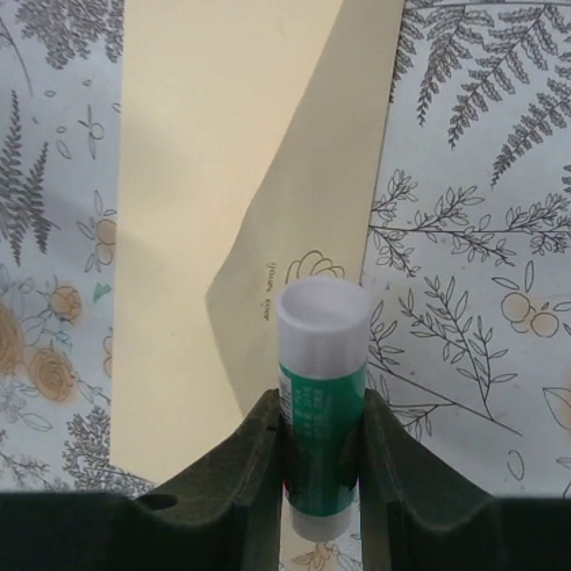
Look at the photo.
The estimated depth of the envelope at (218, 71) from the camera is 19 centimeters.
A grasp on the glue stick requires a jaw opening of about 2 centimeters.
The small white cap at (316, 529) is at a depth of 14 centimeters.
